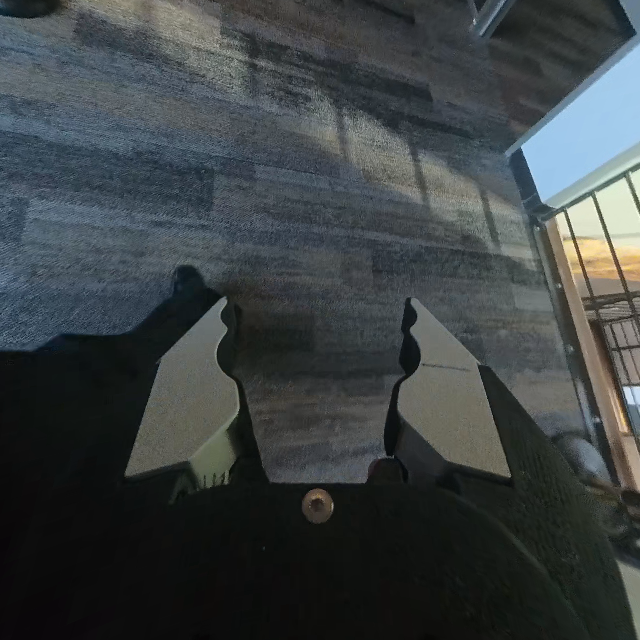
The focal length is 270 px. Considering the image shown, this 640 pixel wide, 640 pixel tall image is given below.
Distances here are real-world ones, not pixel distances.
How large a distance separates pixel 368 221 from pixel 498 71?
1.561m

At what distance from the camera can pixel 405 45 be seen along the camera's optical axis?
4.683 ft

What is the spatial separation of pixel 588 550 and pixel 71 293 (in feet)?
3.137

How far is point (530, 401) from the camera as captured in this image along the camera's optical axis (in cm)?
106.0

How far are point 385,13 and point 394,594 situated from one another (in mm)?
2231

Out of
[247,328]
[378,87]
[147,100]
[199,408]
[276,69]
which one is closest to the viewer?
[199,408]

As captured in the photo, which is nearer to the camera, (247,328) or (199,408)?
(199,408)

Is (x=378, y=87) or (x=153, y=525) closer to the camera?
(x=153, y=525)

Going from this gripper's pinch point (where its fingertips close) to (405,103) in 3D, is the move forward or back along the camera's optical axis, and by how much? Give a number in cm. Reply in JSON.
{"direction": "forward", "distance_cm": 114.6}

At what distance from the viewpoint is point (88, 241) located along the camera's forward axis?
741 mm

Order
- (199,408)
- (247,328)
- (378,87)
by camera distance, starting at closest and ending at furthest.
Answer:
1. (199,408)
2. (247,328)
3. (378,87)

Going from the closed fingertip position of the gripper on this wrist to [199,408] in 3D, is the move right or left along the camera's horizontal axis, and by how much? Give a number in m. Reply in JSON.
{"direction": "left", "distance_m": 0.033}

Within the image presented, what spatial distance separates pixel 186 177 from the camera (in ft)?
2.869

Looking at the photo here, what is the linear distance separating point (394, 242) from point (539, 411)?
2.892 feet

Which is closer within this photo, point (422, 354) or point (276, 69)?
point (422, 354)

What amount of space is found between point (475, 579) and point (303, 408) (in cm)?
79.2

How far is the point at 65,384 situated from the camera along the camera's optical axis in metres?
0.203

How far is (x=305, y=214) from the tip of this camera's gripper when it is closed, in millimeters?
900

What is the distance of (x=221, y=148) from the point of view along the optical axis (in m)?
0.939

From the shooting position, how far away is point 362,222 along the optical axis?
1040 millimetres

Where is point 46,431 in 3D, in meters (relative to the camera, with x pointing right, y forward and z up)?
(-0.169, 0.166, -0.069)

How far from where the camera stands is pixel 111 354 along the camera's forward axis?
260 millimetres

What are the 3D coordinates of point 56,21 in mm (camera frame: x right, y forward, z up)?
(-863, 879, 977)

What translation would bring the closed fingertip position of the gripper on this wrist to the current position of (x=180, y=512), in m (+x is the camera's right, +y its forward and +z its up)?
(-0.025, -0.104, -0.049)

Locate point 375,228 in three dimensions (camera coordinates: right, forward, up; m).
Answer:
(0.218, 1.051, 0.358)

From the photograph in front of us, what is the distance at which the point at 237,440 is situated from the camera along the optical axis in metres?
0.071

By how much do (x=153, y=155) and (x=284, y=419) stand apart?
92.5 cm
